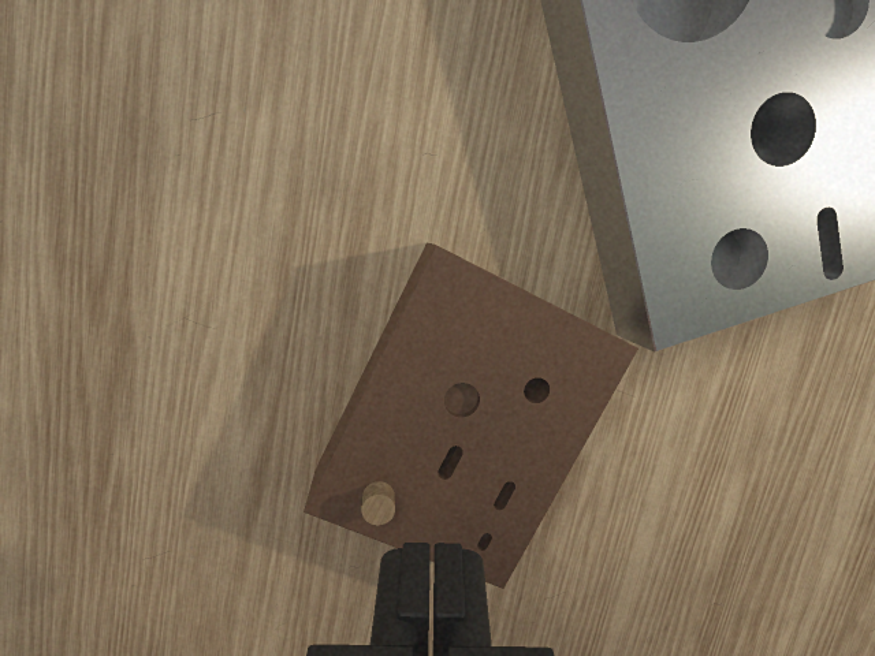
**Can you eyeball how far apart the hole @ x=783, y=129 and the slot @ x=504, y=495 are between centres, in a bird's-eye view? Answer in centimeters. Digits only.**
16.3

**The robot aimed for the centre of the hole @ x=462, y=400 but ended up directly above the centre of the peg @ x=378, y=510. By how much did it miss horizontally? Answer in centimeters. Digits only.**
4.6

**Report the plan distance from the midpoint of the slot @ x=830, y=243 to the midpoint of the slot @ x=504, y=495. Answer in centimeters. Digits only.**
15.1

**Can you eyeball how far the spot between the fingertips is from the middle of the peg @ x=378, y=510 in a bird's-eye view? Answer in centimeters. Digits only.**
1.6

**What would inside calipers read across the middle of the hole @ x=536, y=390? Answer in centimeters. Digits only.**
1.0

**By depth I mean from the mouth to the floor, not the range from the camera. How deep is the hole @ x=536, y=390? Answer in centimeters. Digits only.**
1.3

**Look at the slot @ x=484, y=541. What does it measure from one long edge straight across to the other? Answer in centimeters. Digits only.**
0.4

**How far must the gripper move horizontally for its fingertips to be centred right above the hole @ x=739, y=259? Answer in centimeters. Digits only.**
14.0

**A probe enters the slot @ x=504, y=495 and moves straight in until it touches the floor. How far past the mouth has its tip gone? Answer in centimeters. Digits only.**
0.6

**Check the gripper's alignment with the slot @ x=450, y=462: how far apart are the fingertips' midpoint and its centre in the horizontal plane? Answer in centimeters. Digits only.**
1.2

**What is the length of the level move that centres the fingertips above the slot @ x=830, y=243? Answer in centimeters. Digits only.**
17.3

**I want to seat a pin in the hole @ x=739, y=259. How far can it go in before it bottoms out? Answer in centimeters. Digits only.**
1.5

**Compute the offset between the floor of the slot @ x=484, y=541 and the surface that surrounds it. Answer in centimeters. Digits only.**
0.4

